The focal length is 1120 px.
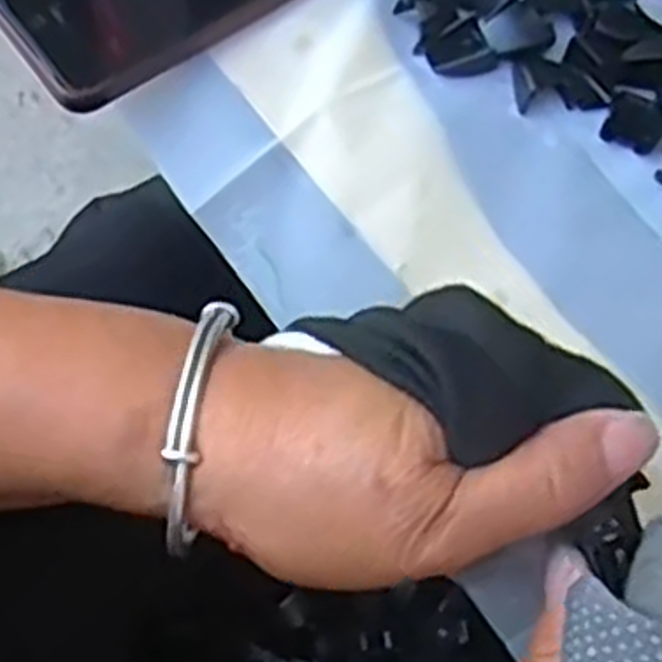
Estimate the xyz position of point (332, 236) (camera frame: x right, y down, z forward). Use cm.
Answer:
(0.0, -3.2, 38.3)

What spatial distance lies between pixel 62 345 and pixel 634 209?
20.6 cm

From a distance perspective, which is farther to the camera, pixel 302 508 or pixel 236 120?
pixel 236 120

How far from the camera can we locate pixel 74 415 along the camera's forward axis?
261 mm

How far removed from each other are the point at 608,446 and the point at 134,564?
0.255m

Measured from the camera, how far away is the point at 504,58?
0.403 meters

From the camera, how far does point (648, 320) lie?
372 mm

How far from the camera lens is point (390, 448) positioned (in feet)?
0.820

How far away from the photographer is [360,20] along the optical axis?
1.348 ft

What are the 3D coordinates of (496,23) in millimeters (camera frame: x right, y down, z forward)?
(56, -106, 403)

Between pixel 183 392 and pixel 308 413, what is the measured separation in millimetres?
31

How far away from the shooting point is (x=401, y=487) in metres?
0.248

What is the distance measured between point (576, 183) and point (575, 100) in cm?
3.2

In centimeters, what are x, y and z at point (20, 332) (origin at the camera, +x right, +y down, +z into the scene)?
(-7.8, 0.0, 27.4)

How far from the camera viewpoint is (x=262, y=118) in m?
0.398

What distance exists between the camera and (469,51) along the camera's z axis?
1.327 feet

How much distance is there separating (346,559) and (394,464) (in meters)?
0.026

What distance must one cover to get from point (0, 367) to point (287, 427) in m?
0.072

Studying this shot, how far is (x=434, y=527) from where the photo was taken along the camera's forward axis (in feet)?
0.821
